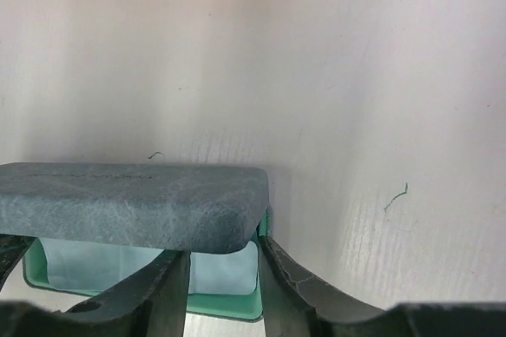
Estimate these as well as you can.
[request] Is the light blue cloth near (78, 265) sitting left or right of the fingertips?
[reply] It's left for the light blue cloth near (78, 265).
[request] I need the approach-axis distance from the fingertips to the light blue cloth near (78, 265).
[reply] Close to 0.024 meters.
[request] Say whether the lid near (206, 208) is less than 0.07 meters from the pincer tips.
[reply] yes
